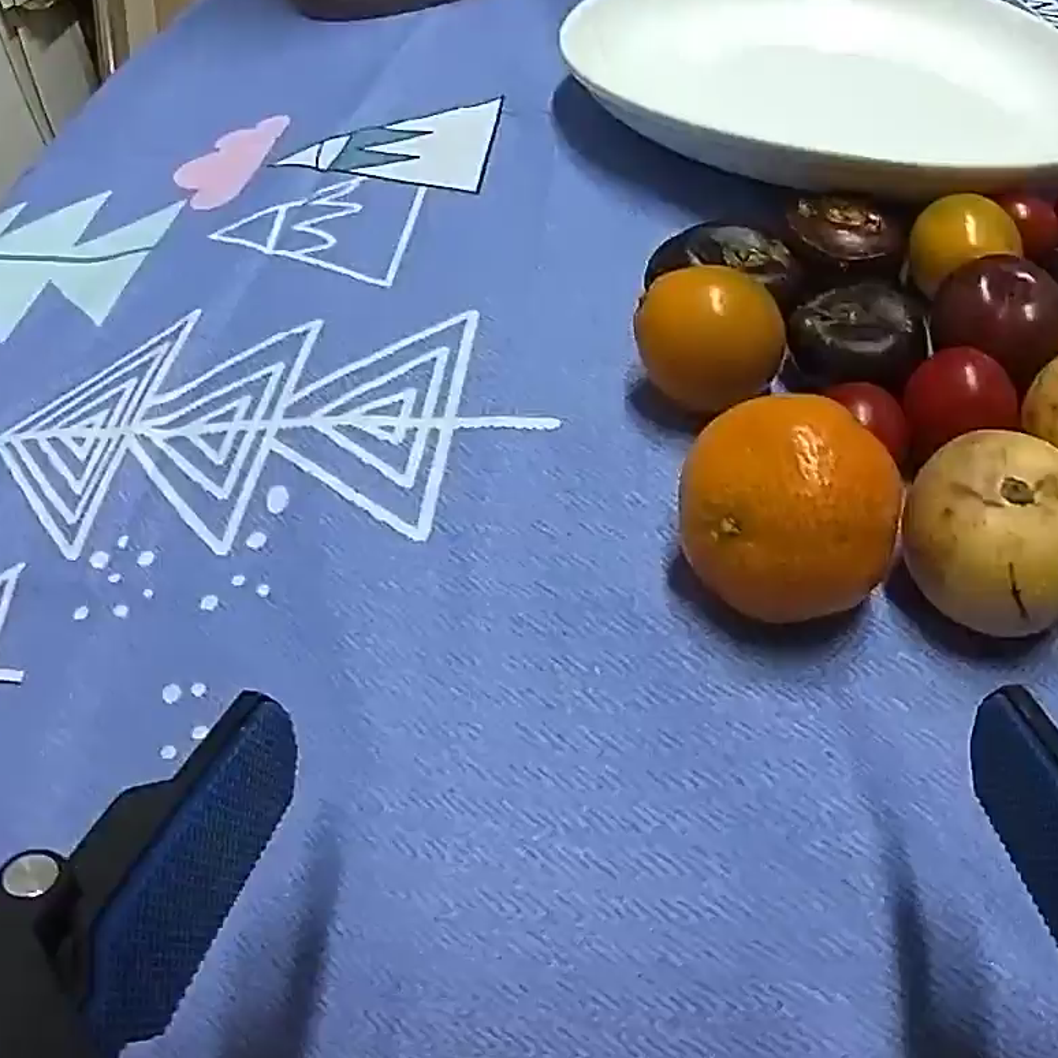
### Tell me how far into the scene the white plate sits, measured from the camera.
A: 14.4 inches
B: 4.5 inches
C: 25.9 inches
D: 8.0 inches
A

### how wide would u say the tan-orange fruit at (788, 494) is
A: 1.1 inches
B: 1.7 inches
B

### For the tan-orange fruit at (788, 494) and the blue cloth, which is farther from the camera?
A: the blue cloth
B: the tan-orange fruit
B

